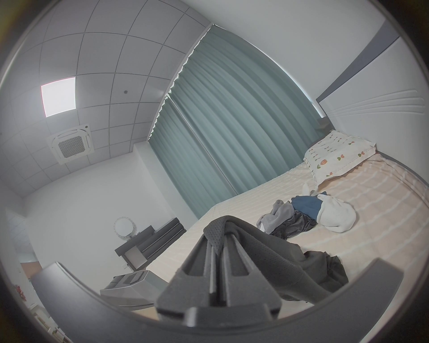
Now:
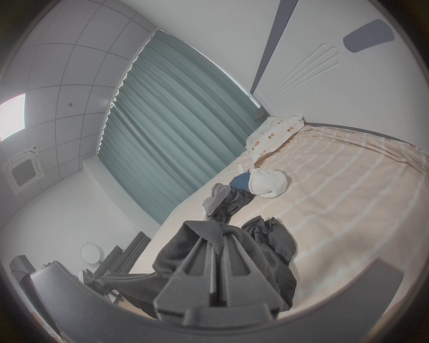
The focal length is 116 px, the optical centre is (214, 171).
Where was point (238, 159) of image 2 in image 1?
[293, 171]
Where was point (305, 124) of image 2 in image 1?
[376, 152]
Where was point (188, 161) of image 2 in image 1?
[237, 161]
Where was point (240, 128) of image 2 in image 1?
[298, 135]
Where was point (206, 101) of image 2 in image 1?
[265, 102]
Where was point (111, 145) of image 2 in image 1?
[162, 134]
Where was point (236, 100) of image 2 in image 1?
[298, 105]
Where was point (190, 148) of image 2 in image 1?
[243, 149]
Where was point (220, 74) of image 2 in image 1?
[281, 75]
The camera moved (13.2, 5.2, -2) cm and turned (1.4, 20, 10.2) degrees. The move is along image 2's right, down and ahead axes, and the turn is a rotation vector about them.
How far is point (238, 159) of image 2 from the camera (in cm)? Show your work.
Same point in image 1: (293, 171)
Lens distortion: too large to triangulate
Depth by eye ≈ 125.1 cm
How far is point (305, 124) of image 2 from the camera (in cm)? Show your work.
Same point in image 1: (376, 152)
Lens distortion: too large to triangulate
Depth by eye ≈ 54.7 cm
